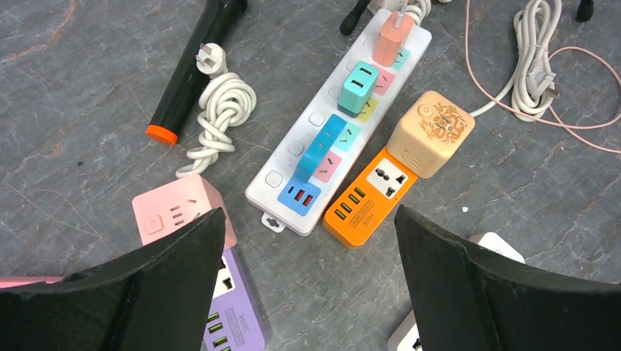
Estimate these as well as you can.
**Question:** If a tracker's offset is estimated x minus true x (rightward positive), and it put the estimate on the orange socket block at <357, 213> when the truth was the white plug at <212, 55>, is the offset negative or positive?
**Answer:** positive

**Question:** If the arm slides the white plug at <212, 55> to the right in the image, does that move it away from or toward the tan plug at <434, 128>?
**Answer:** toward

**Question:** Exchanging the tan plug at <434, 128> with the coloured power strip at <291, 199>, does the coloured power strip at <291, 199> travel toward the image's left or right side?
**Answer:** right

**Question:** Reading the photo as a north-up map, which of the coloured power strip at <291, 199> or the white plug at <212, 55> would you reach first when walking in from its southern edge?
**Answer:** the coloured power strip

